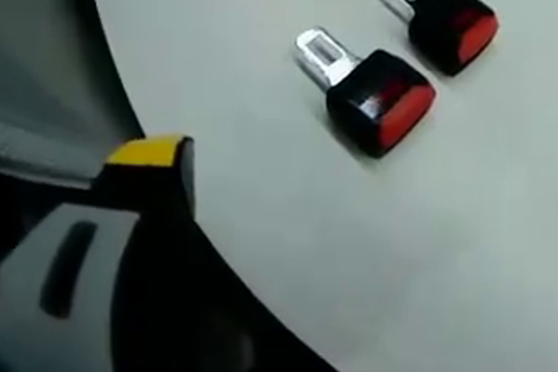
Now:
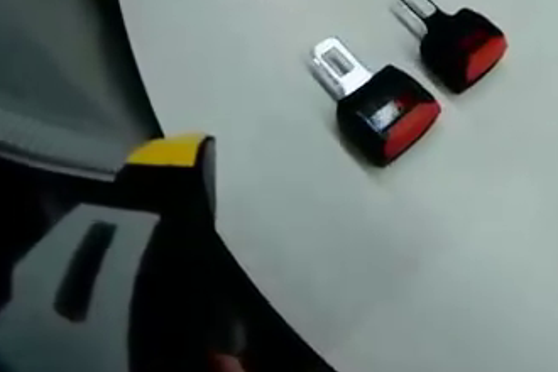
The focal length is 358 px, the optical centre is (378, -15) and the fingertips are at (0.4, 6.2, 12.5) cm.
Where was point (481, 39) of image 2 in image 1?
[471, 19]
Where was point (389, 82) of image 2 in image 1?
[380, 67]
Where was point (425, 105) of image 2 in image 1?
[419, 89]
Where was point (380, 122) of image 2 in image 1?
[373, 109]
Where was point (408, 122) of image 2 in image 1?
[402, 108]
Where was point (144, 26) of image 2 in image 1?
[121, 25]
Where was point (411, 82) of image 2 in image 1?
[403, 65]
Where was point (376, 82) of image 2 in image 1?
[365, 68]
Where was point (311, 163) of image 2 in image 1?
[302, 156]
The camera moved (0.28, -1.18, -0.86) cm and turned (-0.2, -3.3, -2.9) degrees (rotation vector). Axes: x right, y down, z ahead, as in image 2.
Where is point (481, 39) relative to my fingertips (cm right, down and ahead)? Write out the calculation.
Match in image 1: (471, 19)
Lens distortion: too large to triangulate
Depth ≈ 23.2 cm
Right of the camera ≈ 6.9 cm
Down from the camera ≈ 3.6 cm
From the fingertips = (right, down, depth) - fingertips = (6.9, 3.6, 23.2) - (0.4, 6.2, 12.5) = (6.5, -2.6, 10.7) cm
Is that point where the fingertips would close? no
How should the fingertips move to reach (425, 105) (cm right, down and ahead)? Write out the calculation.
Match in image 1: (419, 89)
Lens distortion: too large to triangulate
Depth ≈ 19.9 cm
Right of the camera ≈ 2.7 cm
Down from the camera ≈ 7.0 cm
From the fingertips = (right, down, depth) - fingertips = (2.7, 7.0, 19.9) - (0.4, 6.2, 12.5) = (2.3, 0.8, 7.4) cm
Is that point where the fingertips would close? no
